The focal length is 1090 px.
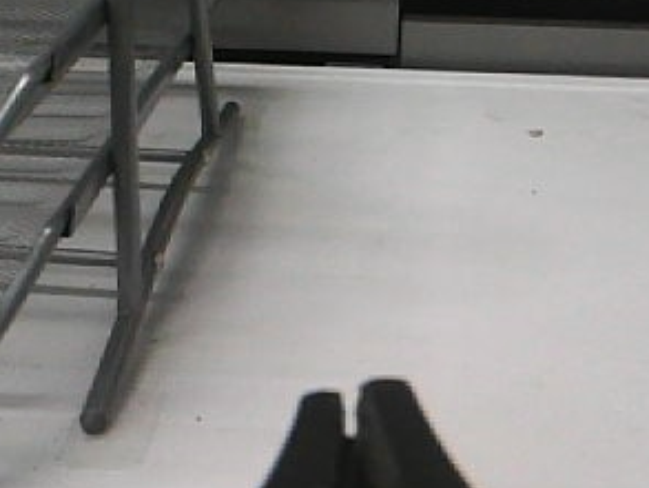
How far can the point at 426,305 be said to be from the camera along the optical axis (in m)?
0.468

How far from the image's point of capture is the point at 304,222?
527mm

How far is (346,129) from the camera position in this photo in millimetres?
615

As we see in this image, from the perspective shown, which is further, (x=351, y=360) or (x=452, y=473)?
(x=351, y=360)

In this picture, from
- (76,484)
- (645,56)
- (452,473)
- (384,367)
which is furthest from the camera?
(645,56)

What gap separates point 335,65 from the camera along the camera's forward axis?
70.5 cm

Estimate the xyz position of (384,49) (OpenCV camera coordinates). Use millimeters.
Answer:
(38, -124, 692)

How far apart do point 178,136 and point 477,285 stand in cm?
19.4

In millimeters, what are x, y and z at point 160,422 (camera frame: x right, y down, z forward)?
(-60, 65, 404)

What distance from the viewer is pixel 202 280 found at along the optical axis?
1.592ft

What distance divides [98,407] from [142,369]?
3.5 centimetres

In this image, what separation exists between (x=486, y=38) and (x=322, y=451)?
0.614 m

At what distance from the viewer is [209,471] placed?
383 millimetres

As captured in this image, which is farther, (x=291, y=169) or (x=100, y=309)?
(x=291, y=169)

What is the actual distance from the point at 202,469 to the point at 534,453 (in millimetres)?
116

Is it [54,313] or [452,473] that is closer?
[452,473]

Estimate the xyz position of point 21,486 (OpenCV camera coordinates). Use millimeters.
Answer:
(-102, 81, 376)

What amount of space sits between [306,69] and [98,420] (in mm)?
349

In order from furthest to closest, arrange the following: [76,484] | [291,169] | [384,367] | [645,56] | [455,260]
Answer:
[645,56]
[291,169]
[455,260]
[384,367]
[76,484]

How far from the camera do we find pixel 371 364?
433mm

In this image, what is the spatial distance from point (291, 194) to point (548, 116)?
173 millimetres

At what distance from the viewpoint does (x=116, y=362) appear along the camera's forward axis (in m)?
0.416

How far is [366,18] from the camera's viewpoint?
2.239 ft
